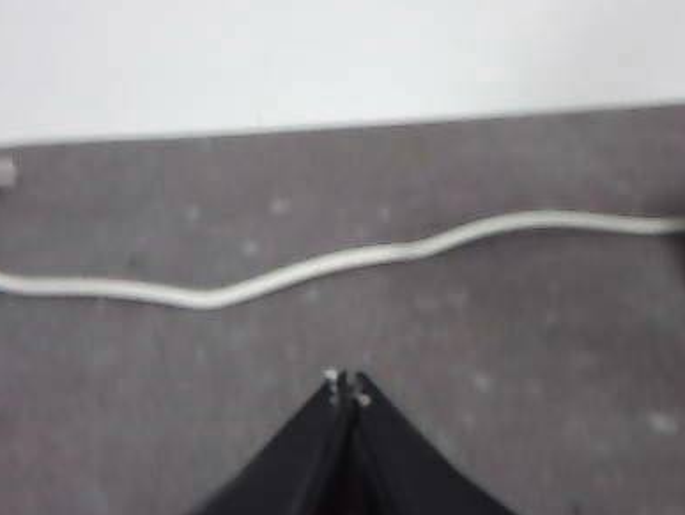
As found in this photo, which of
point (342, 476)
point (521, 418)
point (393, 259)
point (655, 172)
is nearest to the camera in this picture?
point (342, 476)

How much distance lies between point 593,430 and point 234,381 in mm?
169

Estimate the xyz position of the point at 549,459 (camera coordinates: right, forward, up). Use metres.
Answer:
(0.086, 0.336, -0.084)

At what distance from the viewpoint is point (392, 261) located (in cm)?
50.3

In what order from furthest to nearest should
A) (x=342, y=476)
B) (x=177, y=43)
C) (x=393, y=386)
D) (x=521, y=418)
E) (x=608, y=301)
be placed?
(x=177, y=43), (x=608, y=301), (x=393, y=386), (x=521, y=418), (x=342, y=476)

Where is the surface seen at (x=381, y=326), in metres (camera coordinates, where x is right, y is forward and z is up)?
(0.021, 0.437, -0.038)

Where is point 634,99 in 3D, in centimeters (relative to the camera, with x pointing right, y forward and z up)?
(28.6, 78.5, 15.5)

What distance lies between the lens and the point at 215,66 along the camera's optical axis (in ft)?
2.425

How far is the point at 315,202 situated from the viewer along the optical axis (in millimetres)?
596

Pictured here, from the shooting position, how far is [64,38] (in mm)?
718

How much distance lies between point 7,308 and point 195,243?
12.5cm

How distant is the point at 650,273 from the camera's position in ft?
1.547

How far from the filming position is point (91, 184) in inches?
25.64

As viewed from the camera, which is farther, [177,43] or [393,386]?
[177,43]

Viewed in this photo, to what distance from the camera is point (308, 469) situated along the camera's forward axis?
0.098 m

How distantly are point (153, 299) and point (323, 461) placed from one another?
387 mm

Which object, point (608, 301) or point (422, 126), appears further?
point (422, 126)

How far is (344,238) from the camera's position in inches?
21.23

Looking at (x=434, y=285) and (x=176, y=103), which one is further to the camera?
(x=176, y=103)

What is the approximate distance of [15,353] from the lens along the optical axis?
43.2cm

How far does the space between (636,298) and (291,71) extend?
0.416 meters

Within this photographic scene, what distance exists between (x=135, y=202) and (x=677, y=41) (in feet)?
1.722
